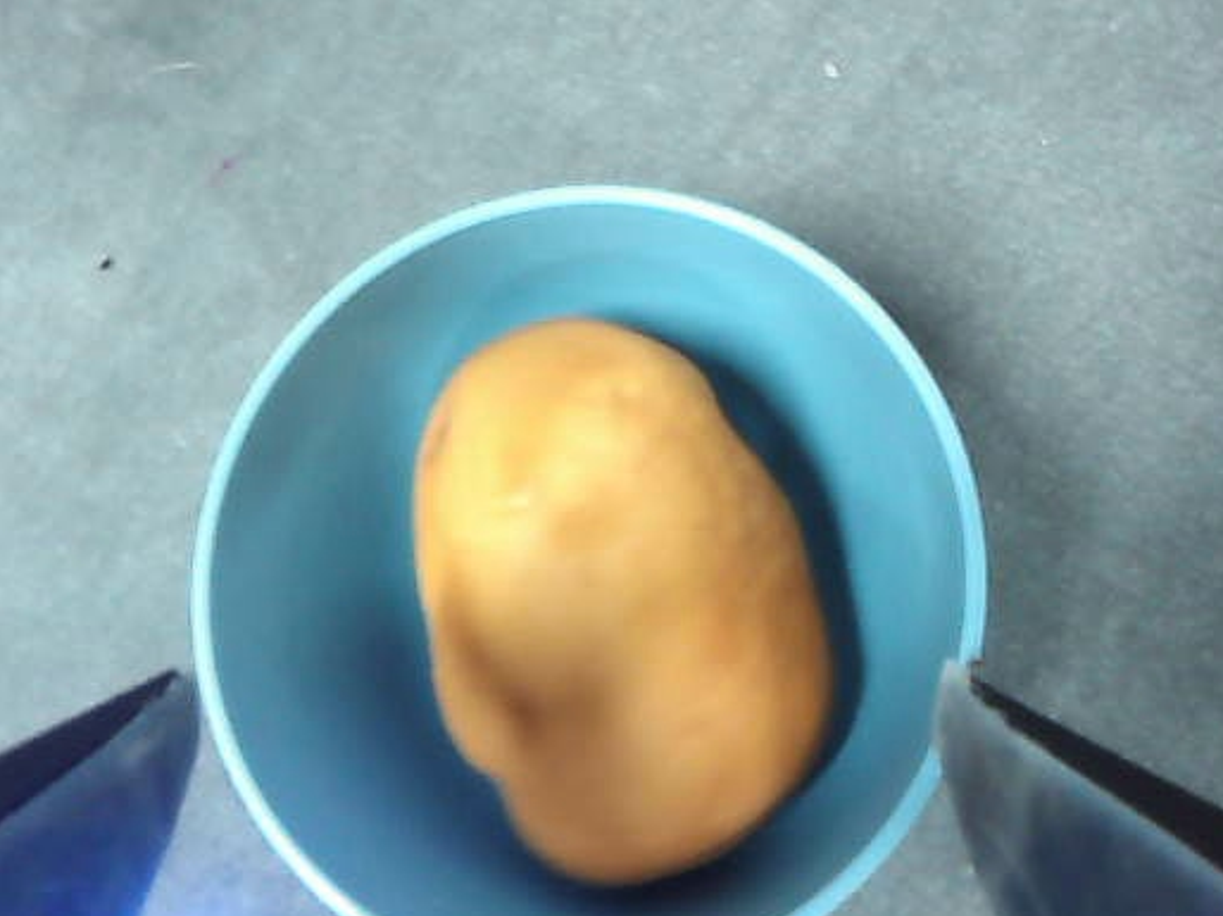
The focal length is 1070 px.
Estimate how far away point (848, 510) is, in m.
0.183
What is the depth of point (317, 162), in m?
0.249
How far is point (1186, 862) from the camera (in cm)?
7.3
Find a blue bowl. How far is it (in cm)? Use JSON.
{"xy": [353, 779], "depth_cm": 17.7}
